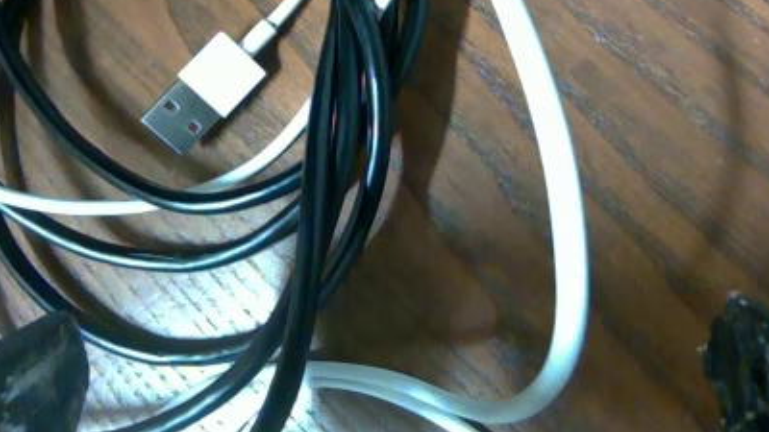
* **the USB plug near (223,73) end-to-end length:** 1.1 inches
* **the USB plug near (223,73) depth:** 5.5 inches
